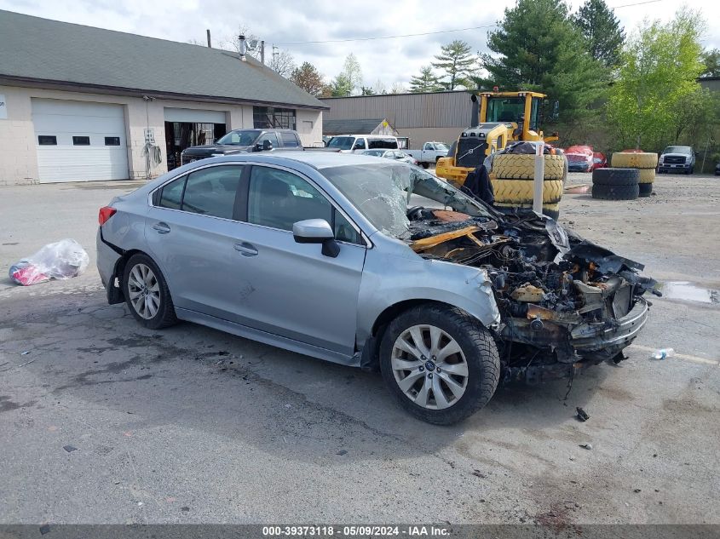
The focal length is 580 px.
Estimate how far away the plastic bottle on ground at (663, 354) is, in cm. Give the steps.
Edge pixels: (651, 356), (674, 352)
Real size ≈ 20.3 cm
Size in the image = sqrt((674 - 651)^2 + (356 - 352)^2) = 23 px
Distance = focal length * real size / size in the image = 580 * 20.3 / 23 = 511.9 cm
